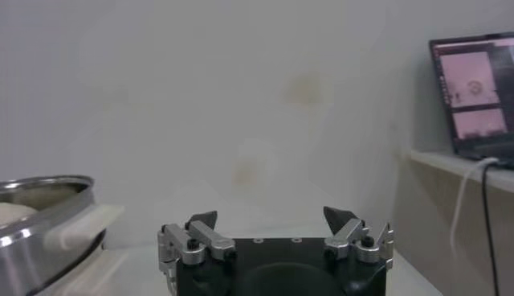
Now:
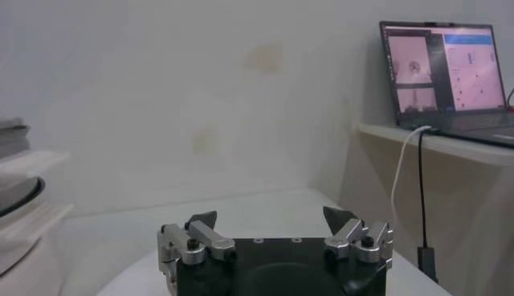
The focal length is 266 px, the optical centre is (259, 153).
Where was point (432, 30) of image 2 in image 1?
[496, 42]
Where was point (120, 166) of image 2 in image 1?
[170, 199]
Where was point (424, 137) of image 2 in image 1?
[489, 172]
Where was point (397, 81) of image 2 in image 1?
[453, 104]
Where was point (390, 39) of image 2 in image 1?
[443, 58]
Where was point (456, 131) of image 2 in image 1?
out of view
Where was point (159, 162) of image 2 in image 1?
[204, 196]
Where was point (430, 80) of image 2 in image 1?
[494, 100]
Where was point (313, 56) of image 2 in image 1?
[355, 84]
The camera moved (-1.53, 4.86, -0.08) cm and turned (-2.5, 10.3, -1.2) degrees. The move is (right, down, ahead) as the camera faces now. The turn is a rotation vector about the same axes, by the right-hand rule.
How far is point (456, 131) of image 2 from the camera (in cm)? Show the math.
In image 1: out of view, so can't triangulate
Depth ≈ 48.9 cm
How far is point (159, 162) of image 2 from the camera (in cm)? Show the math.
In image 1: (204, 196)
Lens distortion: small
With the camera's turn undone = (204, 196) rotated by (2.5, -10.3, 1.2) degrees = (151, 184)
Disparity in y = 184 - 162 = 22 px
Pixels from centre = 184 - 153 = 31 px
Depth = (focal length · move down - pixels from centre · move ahead) / disparity = (266 · 4.86 - 31 · (-0.08)) / 22 = (1292.76 - (-2.48)) / 22 = 1295.24 / 22 = 58.9 cm
